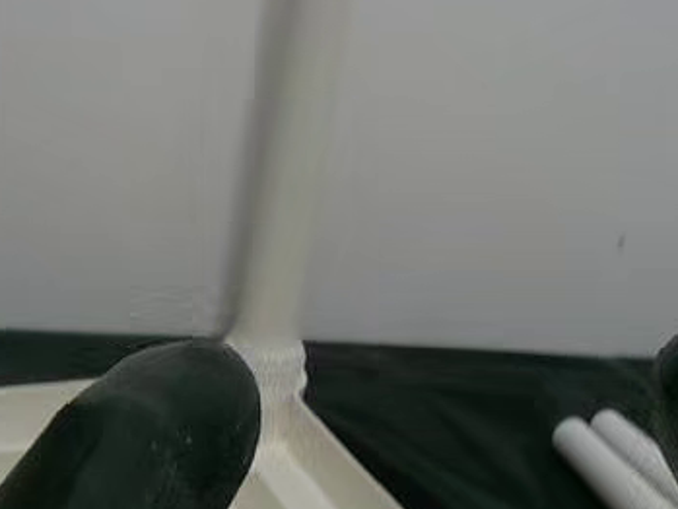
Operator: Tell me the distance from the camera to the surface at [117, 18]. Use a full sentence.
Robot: From the viewpoint of this photo, the surface at [117, 18] is 0.428 metres away.
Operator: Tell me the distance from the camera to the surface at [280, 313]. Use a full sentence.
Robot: From the viewpoint of this photo, the surface at [280, 313] is 0.481 metres away.
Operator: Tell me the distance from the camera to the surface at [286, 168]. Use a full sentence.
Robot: From the viewpoint of this photo, the surface at [286, 168] is 0.459 metres away.
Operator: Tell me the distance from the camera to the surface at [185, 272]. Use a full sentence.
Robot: From the viewpoint of this photo, the surface at [185, 272] is 0.468 metres away.
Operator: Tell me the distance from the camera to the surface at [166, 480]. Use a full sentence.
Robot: From the viewpoint of this photo, the surface at [166, 480] is 0.071 metres away.
